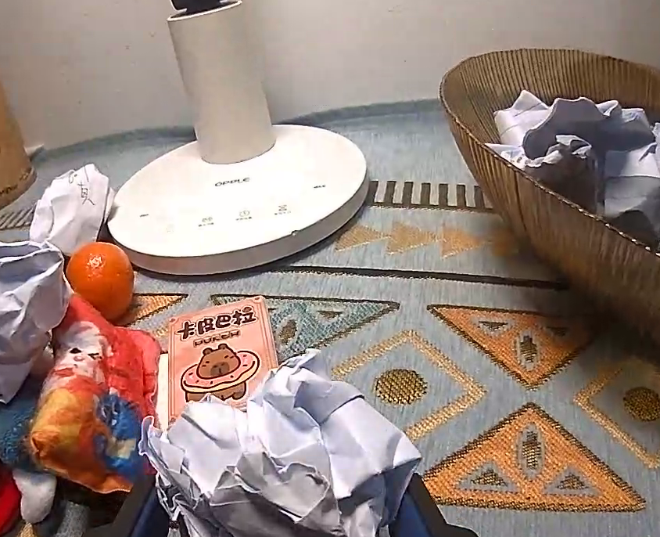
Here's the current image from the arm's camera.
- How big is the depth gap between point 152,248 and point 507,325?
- 1.6 inches.
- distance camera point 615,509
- 5.0 inches.
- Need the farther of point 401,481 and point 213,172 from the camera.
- Point 213,172.
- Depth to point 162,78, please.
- 14.0 inches.
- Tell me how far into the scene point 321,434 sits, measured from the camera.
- 4.1 inches.
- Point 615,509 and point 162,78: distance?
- 15.7 inches.
